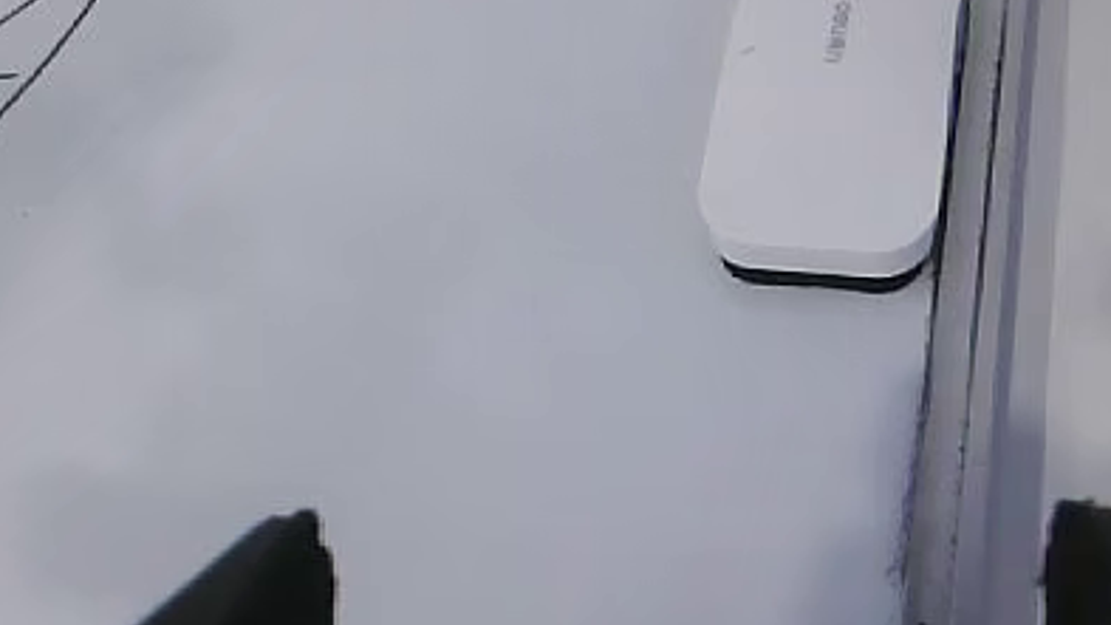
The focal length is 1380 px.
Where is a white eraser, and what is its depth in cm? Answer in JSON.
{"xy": [821, 176], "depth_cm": 36.5}
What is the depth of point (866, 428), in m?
0.330
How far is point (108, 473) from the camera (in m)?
0.355
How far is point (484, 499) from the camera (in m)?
0.334
